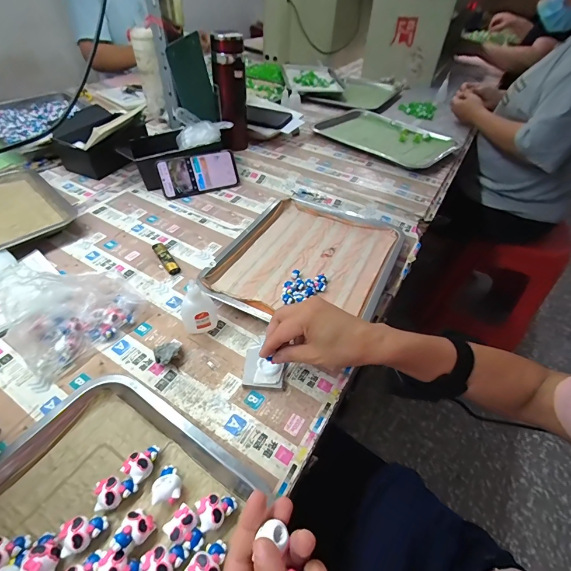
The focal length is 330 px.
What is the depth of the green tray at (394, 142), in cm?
87.6
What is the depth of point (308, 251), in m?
0.550
